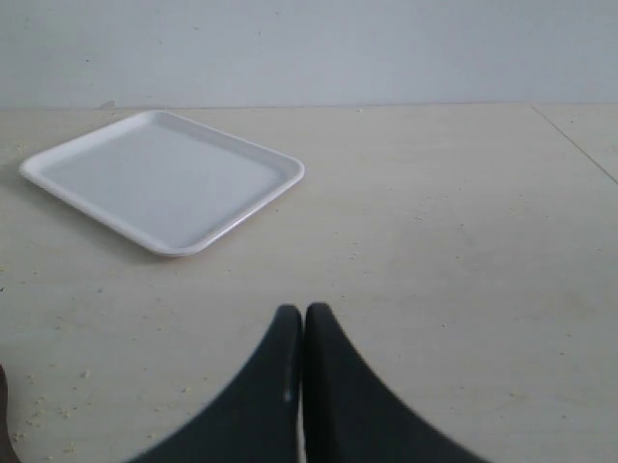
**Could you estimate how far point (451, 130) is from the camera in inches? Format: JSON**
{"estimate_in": 24.7}

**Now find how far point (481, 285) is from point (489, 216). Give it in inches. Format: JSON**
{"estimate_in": 4.1}

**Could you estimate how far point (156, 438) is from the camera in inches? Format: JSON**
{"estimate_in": 10.9}

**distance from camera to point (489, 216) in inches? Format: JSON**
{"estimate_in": 18.4}

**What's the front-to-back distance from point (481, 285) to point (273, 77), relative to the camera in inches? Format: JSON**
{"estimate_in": 10.4}

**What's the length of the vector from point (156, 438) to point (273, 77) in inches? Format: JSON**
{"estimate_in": 19.3}

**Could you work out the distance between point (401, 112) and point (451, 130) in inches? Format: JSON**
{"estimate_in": 3.2}

